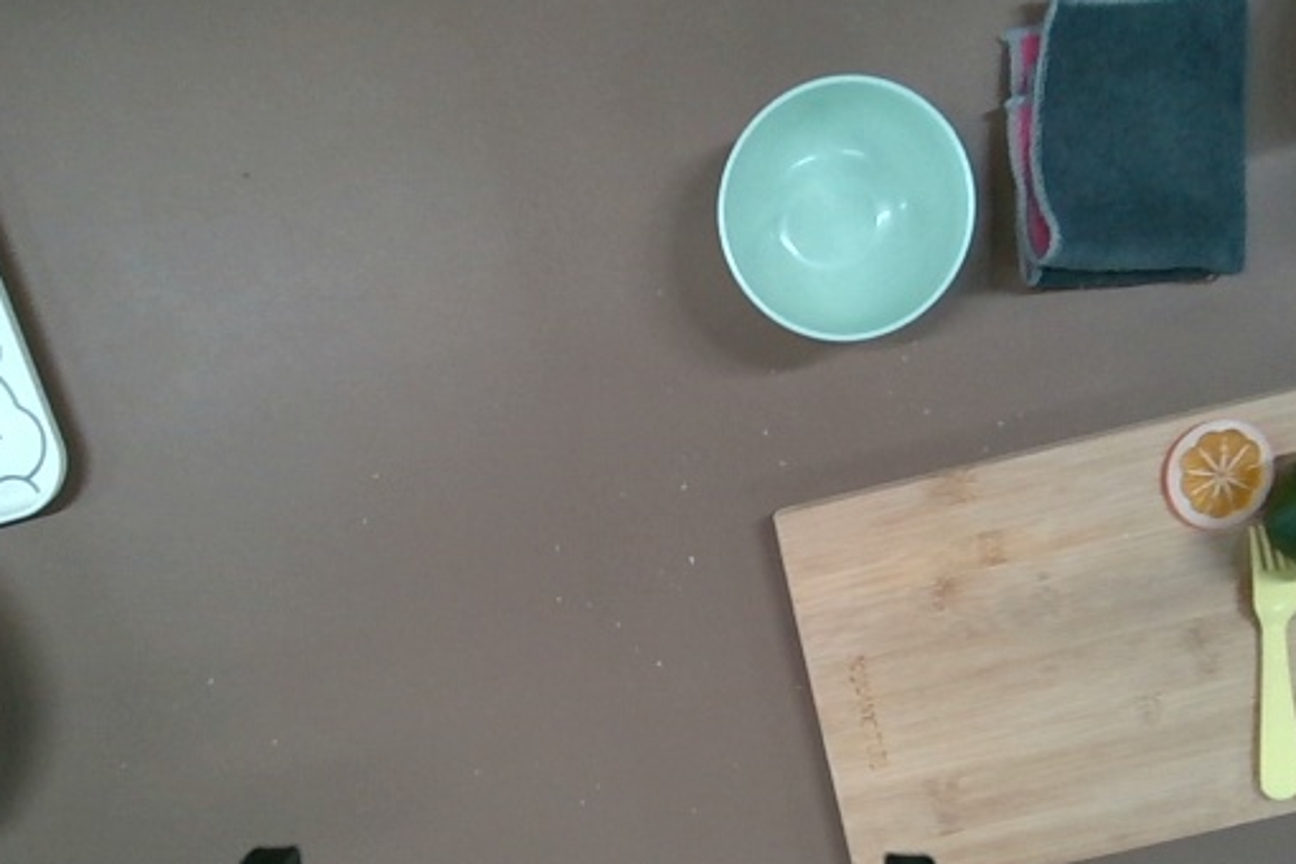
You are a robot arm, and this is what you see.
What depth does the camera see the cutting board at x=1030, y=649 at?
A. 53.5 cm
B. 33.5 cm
A.
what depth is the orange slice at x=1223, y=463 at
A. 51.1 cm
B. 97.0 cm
A.
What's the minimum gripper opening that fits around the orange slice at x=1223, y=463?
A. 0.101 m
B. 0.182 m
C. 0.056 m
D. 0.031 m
C.
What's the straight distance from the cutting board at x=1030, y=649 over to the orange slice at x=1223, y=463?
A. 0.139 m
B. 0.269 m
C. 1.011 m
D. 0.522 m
A.
